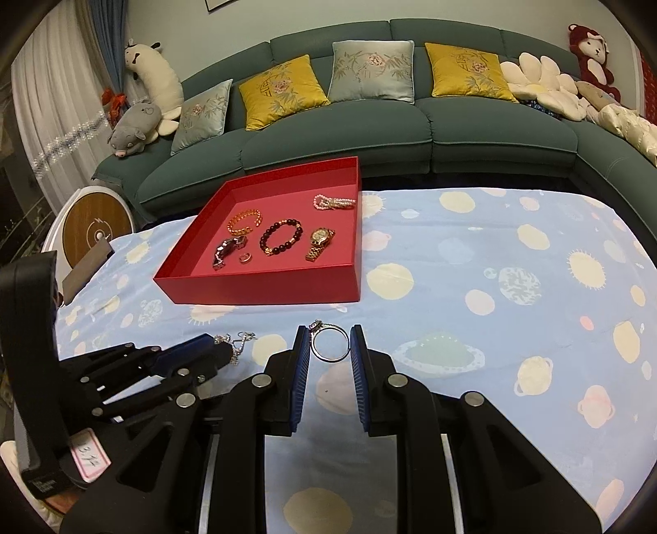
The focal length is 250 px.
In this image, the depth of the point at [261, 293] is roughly 24.0 cm.
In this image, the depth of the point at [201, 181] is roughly 93.4 cm.
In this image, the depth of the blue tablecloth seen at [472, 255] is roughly 24.2 cm.
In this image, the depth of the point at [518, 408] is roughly 12.6 cm.
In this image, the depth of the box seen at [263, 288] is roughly 23.3 cm.
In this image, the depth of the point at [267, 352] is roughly 21.5 cm.
